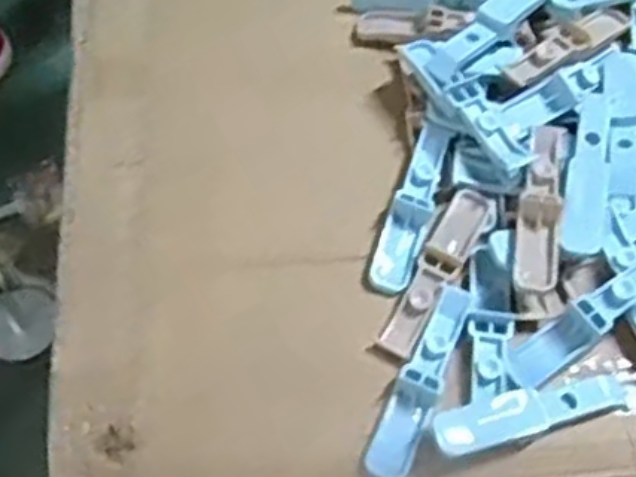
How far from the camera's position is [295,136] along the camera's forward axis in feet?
1.73

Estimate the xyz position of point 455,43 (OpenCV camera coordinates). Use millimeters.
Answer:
(77, -109, 510)

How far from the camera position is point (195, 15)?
1.878ft

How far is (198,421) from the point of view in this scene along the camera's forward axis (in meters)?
0.44

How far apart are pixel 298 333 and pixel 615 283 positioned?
0.16 meters

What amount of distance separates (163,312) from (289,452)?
9.8cm

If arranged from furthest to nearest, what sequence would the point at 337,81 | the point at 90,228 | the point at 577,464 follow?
the point at 337,81, the point at 90,228, the point at 577,464

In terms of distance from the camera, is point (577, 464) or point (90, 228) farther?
point (90, 228)

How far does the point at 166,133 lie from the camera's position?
524mm

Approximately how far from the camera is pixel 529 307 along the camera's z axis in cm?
45.6

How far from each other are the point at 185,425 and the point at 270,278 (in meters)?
0.09

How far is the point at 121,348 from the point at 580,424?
0.23m

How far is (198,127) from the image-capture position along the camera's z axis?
529 mm

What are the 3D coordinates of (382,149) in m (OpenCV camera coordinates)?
(0.037, -0.051, 0.520)

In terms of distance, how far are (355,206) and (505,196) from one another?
0.269 feet

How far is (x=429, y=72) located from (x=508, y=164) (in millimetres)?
70

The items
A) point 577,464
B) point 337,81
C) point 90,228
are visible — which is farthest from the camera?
point 337,81

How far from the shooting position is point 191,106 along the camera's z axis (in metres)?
0.54

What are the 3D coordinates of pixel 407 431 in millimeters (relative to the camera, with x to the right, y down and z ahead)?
(41, 89, 425)

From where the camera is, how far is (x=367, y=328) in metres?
0.47

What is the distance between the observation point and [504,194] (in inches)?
19.07

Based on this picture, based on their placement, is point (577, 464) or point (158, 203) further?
point (158, 203)
